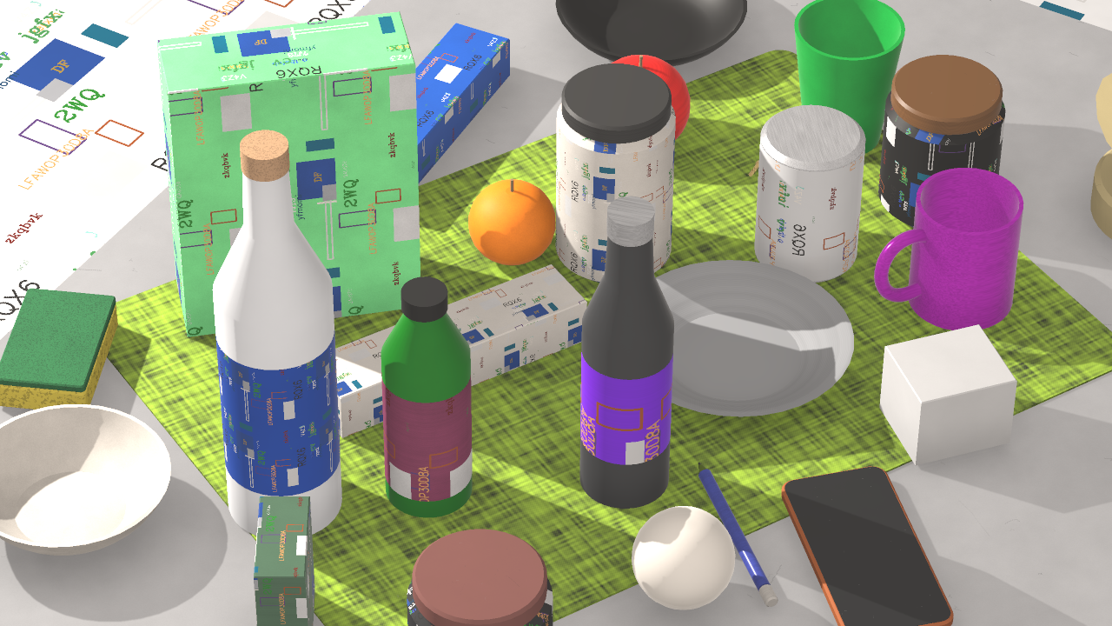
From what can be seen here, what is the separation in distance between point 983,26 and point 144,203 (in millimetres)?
1297

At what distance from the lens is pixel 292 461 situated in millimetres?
2355

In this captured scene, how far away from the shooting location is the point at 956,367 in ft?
8.027

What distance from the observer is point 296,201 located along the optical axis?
2.494 m

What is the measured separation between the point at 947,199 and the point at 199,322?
1.755ft

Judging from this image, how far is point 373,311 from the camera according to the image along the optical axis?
257.3cm

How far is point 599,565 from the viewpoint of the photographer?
2.383 m

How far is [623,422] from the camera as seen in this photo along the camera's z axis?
93.46 inches

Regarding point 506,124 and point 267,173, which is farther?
point 506,124

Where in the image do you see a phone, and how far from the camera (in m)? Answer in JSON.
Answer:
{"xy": [865, 550], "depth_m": 2.383}

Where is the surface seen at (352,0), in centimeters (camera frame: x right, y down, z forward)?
(-23.3, -35.7, 415.9)

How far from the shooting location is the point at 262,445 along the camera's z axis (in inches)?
92.34

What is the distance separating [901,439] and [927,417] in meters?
0.047

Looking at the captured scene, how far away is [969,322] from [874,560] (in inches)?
9.94

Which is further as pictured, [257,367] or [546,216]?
[546,216]

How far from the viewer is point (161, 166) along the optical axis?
12.878 ft

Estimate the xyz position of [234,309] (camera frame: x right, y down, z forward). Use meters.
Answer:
(-0.202, -0.002, 2.282)

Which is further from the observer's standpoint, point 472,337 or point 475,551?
point 472,337

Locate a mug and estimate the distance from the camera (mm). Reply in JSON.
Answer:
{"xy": [959, 249], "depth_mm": 2516}
